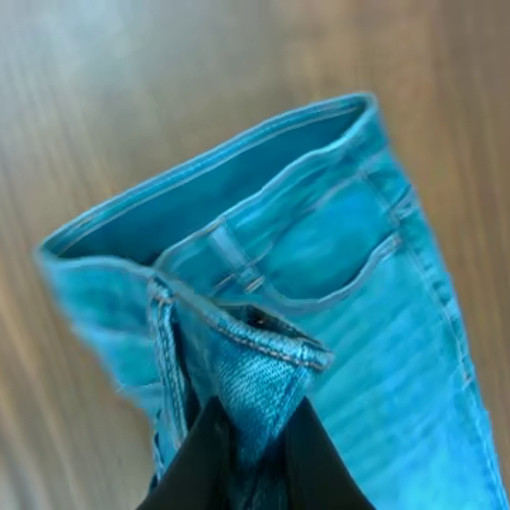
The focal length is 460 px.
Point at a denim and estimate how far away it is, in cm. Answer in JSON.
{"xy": [248, 281], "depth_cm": 29.1}
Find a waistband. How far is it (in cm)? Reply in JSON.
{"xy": [97, 281], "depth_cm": 25.6}
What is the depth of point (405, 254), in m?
0.328
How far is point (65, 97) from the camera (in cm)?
23.6
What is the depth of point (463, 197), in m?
0.334
